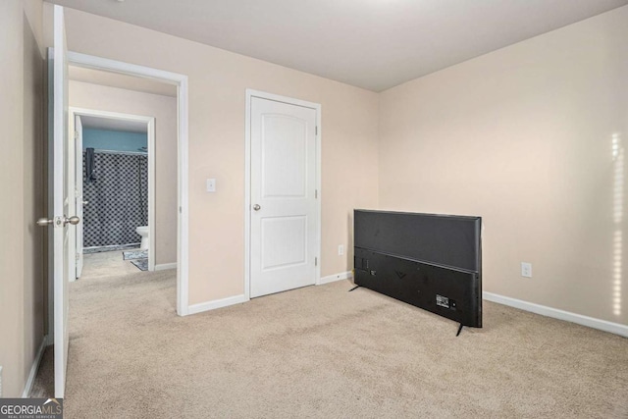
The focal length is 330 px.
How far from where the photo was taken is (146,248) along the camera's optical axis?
19.3ft

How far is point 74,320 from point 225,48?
2.63 metres

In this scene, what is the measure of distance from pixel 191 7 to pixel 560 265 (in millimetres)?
3435

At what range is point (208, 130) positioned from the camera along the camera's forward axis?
2896 mm

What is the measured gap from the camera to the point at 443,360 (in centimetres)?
200

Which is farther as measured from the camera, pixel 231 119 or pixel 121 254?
pixel 121 254

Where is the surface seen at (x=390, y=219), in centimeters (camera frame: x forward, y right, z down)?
(306, 72, 9)

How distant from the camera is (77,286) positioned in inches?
141

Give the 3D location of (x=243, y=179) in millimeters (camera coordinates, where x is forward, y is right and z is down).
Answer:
(3127, -675, -293)

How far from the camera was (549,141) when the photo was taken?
2678 mm

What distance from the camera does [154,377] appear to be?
1.83 meters

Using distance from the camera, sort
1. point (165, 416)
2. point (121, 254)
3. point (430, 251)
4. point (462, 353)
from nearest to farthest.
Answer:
point (165, 416)
point (462, 353)
point (430, 251)
point (121, 254)

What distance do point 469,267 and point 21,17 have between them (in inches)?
118

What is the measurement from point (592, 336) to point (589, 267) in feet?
1.65

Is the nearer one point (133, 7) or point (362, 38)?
point (133, 7)

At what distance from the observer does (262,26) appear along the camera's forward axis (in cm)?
254

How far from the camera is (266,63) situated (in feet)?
10.5

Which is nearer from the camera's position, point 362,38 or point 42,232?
point 42,232

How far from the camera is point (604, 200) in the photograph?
240cm

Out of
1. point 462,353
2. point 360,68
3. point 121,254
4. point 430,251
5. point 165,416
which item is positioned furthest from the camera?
point 121,254

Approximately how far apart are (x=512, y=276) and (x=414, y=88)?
2.24 metres

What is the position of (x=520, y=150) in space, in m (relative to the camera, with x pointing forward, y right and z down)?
(2.86, 1.82, -0.52)

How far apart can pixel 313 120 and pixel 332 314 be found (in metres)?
2.05
